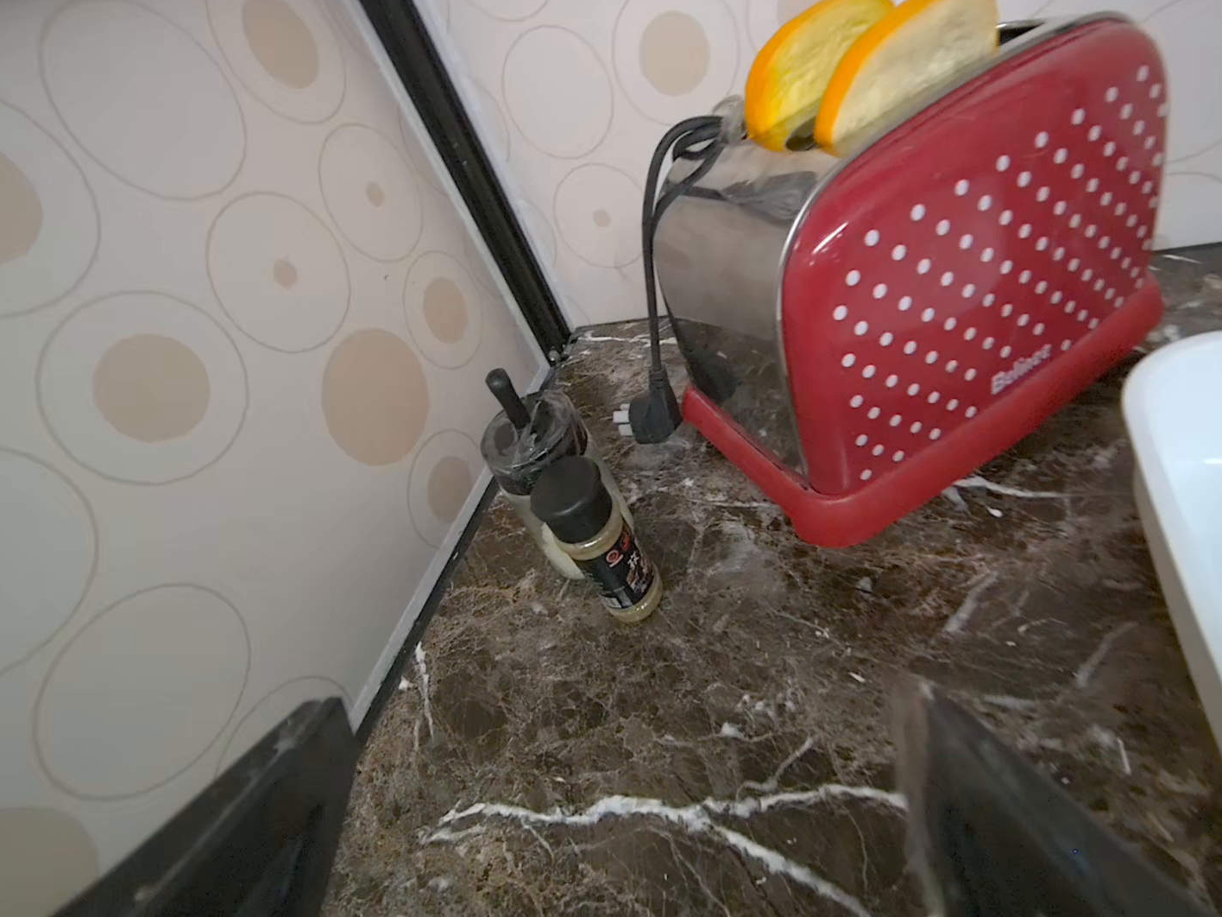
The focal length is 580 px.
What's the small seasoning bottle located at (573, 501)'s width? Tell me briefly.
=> I'd estimate 3.7 centimetres.
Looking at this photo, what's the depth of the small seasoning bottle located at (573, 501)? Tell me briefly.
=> 29.9 centimetres, roughly.
